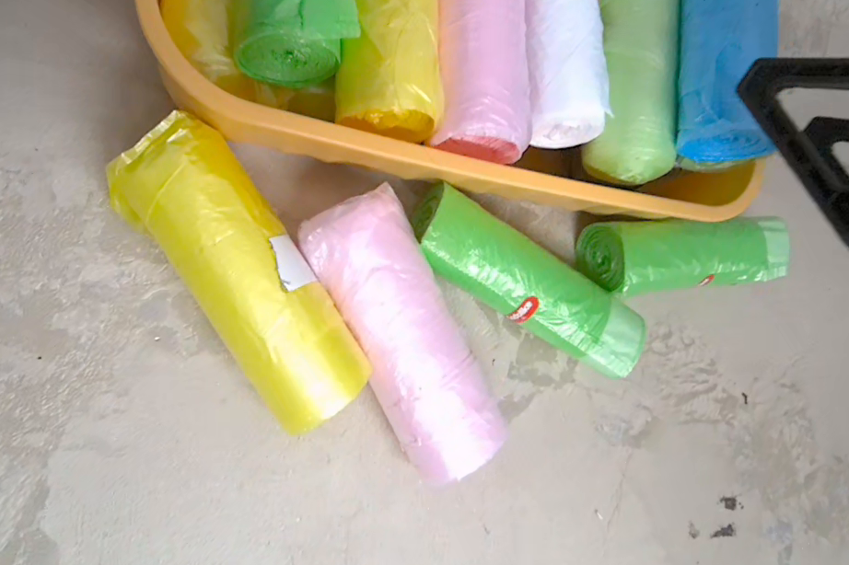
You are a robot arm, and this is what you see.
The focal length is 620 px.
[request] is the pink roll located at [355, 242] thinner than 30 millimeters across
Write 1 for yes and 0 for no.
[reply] 0
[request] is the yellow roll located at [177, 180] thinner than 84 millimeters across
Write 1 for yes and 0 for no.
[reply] 1
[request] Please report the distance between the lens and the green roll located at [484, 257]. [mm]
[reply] I'd estimate 310 millimeters.
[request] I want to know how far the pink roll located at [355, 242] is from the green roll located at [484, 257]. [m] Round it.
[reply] Best guess: 0.07 meters.
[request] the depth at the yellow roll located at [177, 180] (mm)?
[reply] About 253 millimeters.
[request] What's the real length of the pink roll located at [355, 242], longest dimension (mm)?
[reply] around 132 millimeters
